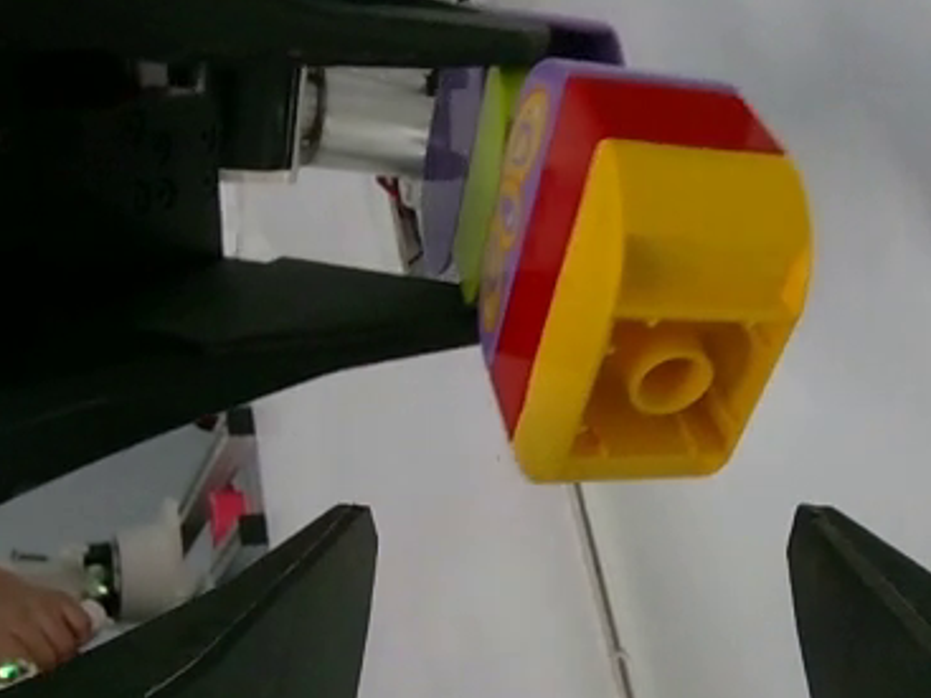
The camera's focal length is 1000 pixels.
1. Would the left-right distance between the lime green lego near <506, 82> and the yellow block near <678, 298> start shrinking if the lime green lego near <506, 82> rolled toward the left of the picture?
no
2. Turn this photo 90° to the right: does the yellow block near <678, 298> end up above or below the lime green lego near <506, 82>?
below
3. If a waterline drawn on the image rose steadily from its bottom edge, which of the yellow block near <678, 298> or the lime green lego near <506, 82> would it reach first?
the yellow block
